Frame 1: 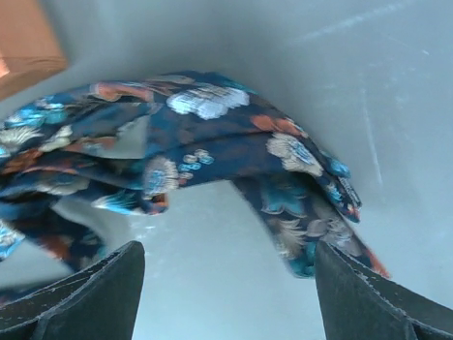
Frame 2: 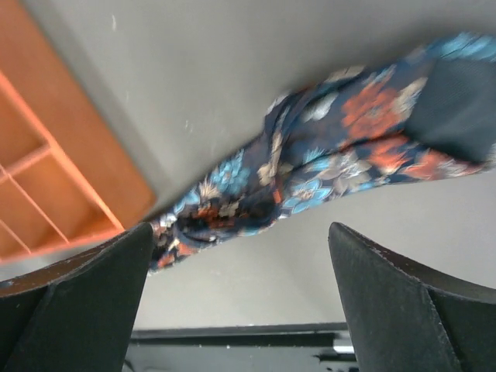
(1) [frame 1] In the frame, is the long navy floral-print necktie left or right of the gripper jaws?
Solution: Left
